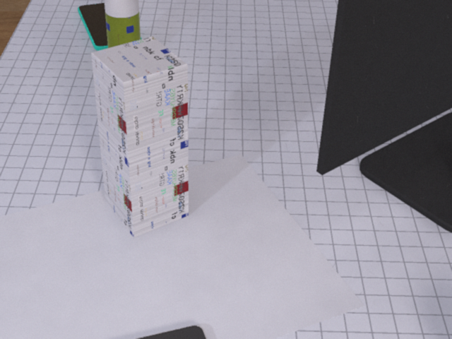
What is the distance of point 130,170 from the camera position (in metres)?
0.743

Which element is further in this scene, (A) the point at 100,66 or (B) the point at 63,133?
(B) the point at 63,133

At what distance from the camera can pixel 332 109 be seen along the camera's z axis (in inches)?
26.11

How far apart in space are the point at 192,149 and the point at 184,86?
0.219m

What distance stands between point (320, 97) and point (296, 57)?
12.0 cm

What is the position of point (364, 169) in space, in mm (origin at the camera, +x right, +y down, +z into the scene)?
(171, 0, 896)

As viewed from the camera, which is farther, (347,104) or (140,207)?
(140,207)

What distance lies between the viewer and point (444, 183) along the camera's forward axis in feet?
2.879

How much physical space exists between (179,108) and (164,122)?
2.1 cm

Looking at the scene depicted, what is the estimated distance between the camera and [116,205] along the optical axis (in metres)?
0.815

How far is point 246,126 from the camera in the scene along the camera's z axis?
0.982 meters

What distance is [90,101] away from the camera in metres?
1.022

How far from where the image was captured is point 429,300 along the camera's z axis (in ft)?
2.422

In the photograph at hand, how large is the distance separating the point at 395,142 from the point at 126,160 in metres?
0.382

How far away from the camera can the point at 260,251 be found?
0.788 meters

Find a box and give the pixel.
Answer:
(143, 133)

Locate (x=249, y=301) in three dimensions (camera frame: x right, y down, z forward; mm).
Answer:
(24, 133, 730)

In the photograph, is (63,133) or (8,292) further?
(63,133)
